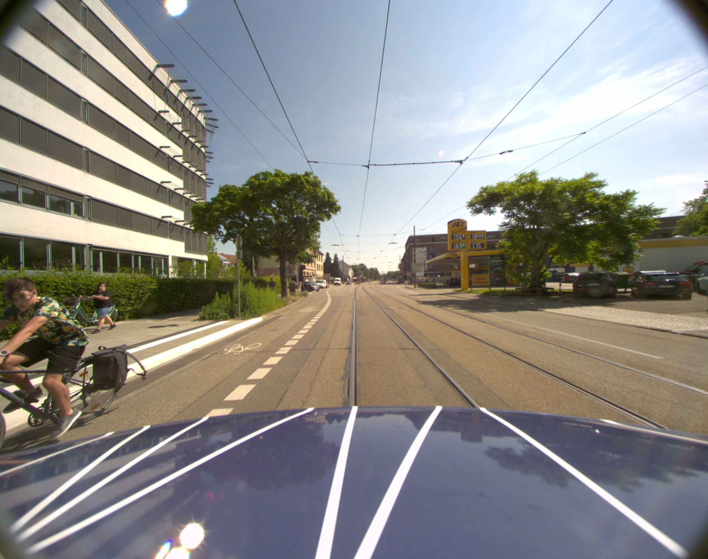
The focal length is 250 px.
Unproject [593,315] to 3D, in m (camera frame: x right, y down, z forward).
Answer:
(10.06, 1.39, 10.49)

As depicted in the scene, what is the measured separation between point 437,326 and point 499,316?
13.3 ft

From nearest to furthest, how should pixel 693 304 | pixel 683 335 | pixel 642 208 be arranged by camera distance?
pixel 683 335, pixel 693 304, pixel 642 208

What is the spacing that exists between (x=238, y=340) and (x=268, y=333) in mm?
1074

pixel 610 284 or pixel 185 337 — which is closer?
pixel 185 337

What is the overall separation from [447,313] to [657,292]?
474 inches

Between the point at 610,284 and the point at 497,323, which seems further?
the point at 610,284

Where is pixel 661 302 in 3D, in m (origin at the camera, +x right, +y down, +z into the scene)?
(15.75, 1.06, 12.78)

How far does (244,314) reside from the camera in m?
10.3

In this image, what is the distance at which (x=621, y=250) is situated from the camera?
16.0 m

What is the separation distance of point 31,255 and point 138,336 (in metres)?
18.7

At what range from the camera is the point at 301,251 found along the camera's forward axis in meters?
23.2

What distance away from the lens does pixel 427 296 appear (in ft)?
75.3

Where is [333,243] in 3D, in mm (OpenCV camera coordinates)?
(-4066, -7061, 45746)

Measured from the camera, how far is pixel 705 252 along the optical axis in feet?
72.6

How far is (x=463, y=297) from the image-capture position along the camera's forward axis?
20421 mm

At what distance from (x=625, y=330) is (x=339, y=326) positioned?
8.99m

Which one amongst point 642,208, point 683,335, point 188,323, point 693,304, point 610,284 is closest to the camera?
point 683,335

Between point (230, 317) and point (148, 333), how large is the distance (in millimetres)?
2625

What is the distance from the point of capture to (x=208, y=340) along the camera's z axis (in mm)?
7055

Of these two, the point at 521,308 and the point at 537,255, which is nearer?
the point at 521,308

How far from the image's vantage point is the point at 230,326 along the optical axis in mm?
9010

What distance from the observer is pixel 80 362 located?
2.70 metres
